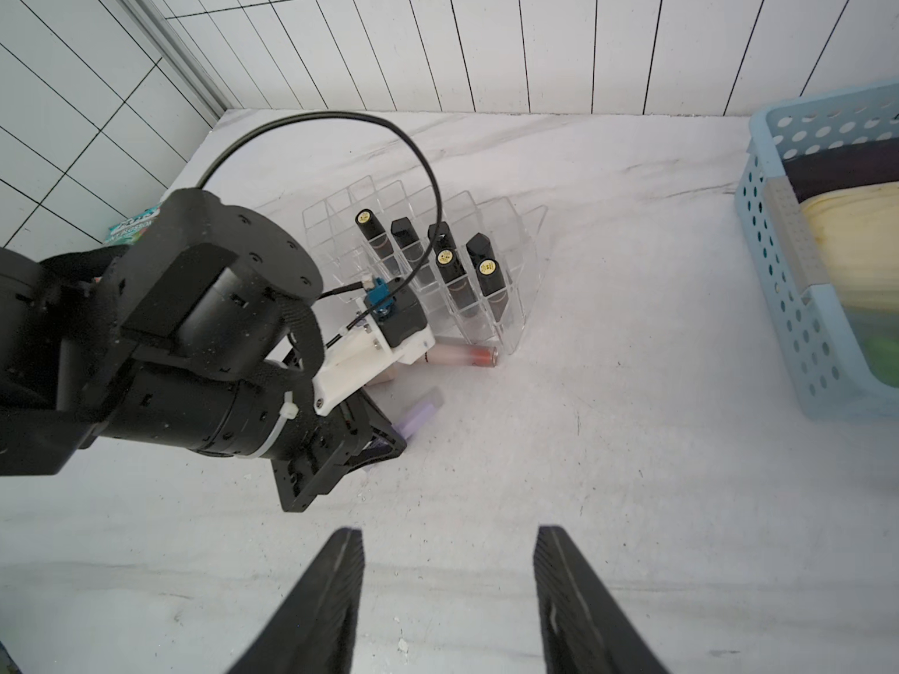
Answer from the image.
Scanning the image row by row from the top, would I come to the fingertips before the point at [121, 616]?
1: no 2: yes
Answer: 2: yes
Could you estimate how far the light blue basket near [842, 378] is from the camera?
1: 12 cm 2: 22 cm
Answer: 2: 22 cm
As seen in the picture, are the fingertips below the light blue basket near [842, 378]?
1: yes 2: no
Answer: 1: yes
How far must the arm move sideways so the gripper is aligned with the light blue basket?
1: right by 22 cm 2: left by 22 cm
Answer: 1: right by 22 cm
